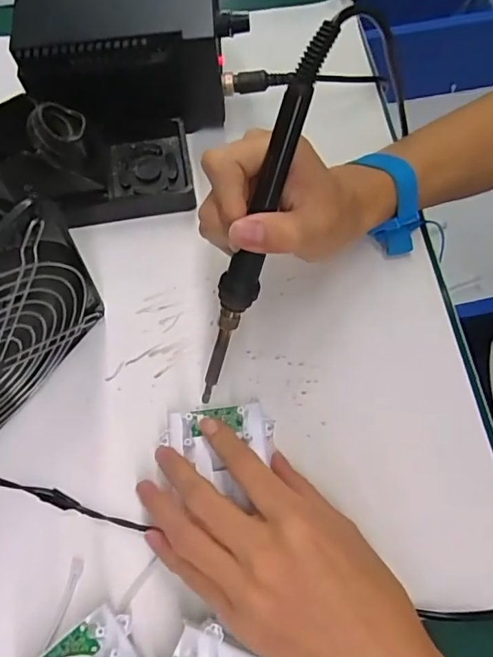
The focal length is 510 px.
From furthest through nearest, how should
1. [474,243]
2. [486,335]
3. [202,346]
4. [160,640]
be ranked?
[474,243] → [486,335] → [202,346] → [160,640]

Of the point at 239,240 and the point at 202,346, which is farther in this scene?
the point at 202,346

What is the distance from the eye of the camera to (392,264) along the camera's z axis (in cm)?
37.4

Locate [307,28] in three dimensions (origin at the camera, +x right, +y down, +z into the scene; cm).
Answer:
(5.4, -27.3, 45.3)

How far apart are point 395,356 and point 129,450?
18.6 cm

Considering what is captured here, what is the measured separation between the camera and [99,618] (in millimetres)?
276

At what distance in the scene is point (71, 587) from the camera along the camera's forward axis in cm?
29.4

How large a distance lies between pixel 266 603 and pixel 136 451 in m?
0.124

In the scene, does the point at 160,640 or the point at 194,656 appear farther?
the point at 160,640

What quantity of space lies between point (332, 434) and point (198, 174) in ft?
0.741

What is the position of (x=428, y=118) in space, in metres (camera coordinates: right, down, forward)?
(0.282, -0.332, 0.798)

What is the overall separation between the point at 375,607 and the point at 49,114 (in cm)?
33.9

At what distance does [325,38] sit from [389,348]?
20.5 cm

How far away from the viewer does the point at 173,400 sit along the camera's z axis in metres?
0.338

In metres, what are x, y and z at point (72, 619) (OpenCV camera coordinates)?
(-0.097, 0.159, 0.286)

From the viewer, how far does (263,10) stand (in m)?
0.441

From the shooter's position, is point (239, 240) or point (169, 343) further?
point (169, 343)

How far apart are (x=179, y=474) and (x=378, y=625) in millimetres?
119

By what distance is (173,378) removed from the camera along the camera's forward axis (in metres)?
0.343

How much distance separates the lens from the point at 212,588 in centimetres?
26.0

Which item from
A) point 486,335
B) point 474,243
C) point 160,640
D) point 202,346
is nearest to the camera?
point 160,640

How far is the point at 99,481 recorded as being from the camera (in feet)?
1.040

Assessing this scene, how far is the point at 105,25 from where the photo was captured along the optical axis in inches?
12.82
